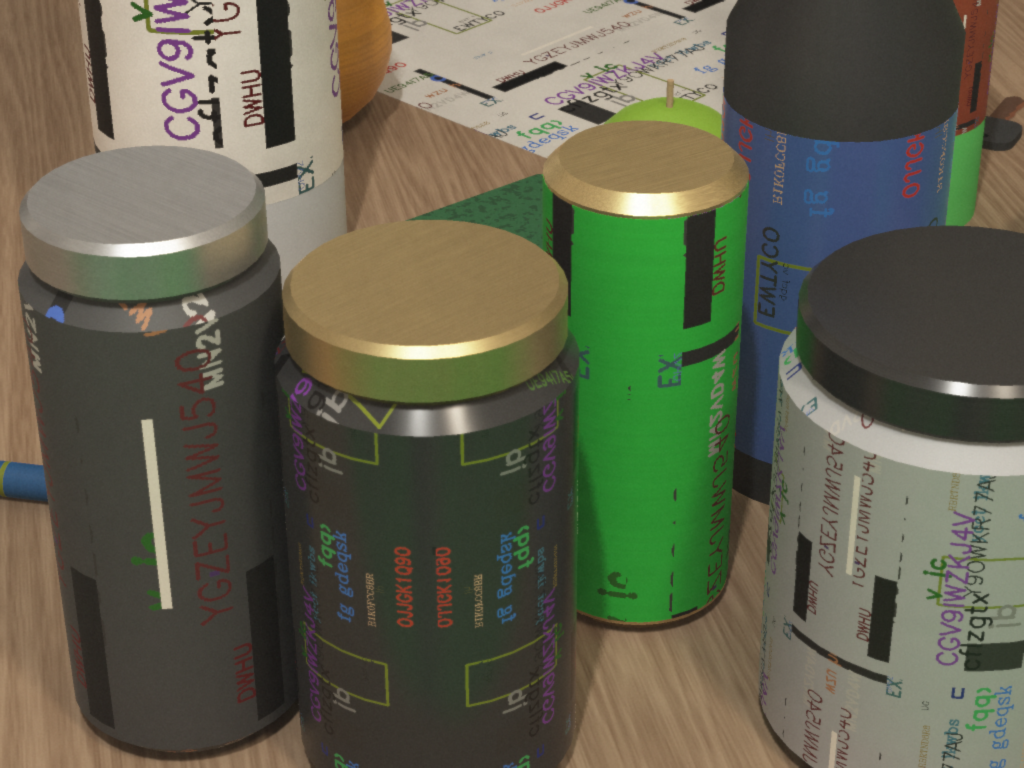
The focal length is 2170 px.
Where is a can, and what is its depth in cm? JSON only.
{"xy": [651, 358], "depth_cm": 55.8}
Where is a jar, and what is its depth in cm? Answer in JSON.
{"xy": [431, 497], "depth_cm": 48.6}
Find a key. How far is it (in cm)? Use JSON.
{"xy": [1002, 126], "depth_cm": 89.0}
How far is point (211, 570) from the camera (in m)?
0.529
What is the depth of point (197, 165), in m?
0.521
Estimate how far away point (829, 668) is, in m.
0.529
